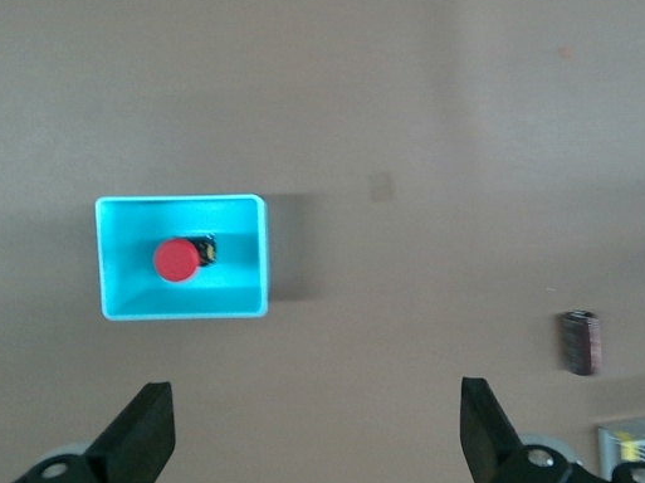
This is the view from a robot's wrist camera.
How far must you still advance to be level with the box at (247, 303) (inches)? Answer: 11.4
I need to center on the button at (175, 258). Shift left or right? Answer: left
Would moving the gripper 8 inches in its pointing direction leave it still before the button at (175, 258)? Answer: yes
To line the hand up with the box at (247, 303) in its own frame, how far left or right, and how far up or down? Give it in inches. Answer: left: 3.5 and down: 2.1
